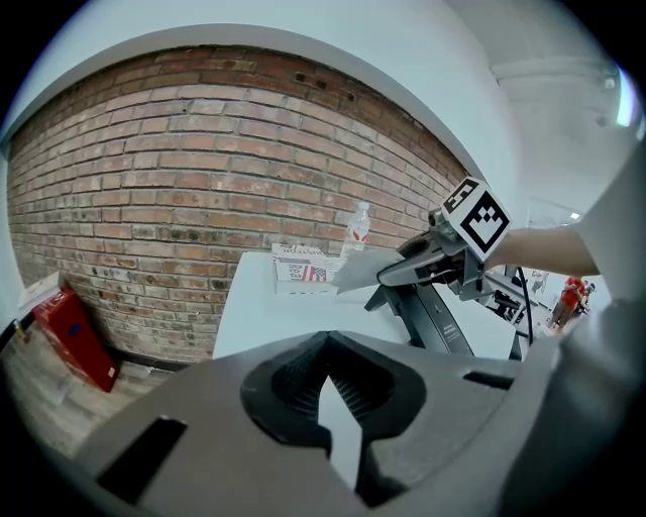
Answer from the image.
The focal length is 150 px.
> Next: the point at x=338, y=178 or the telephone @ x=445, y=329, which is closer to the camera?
The telephone @ x=445, y=329.
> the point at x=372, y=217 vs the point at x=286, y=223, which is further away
The point at x=372, y=217.
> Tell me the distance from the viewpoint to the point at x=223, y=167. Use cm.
37.2 cm.
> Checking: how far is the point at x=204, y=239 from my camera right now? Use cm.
42.5 cm.
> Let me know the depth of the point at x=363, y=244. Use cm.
49.6 cm.
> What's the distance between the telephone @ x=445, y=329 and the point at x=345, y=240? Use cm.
37.4 cm.
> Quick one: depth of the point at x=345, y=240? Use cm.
50.3 cm.
